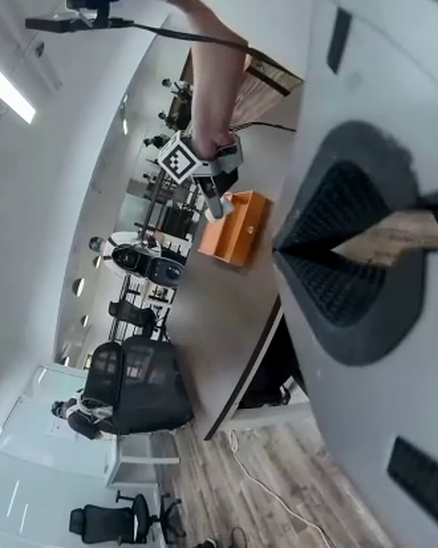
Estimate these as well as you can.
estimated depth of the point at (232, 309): 0.648 m
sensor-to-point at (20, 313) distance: 2.494 m
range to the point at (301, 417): 0.783 m
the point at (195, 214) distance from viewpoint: 3.554 m
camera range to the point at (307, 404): 0.836 m
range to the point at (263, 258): 0.580 m
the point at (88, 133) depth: 2.364 m
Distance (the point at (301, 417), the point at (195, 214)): 3.352 m
